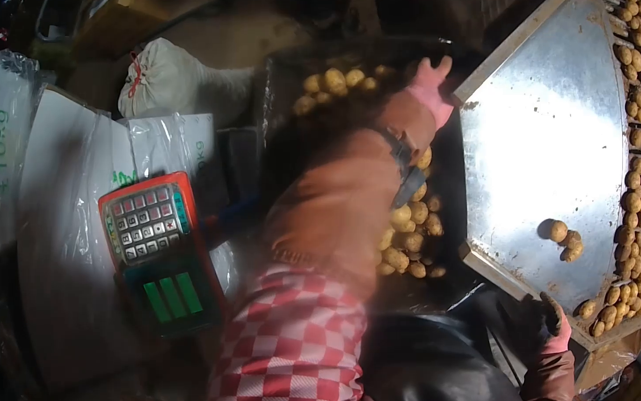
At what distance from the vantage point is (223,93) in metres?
1.019

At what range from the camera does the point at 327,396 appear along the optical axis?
0.124 m

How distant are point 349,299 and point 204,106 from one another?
0.962 m

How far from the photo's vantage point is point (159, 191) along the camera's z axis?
0.335m

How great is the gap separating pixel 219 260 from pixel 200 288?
20.4 cm

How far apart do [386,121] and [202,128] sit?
0.461 metres

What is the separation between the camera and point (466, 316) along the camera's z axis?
1.708 ft

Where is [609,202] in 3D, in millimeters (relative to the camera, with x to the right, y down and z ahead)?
(619, -2, 330)

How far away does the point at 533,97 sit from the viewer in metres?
0.346

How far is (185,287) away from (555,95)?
717mm

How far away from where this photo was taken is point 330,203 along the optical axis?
0.711 feet

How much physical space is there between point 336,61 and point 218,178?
0.400m

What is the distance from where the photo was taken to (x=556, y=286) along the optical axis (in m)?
0.398

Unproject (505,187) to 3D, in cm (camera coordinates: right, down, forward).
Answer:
(32.6, -2.6, 39.9)

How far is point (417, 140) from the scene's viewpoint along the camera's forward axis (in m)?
0.341

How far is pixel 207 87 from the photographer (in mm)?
912

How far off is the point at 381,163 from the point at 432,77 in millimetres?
211

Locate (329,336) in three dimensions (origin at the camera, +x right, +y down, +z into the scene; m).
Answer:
(0.004, 0.089, 0.161)
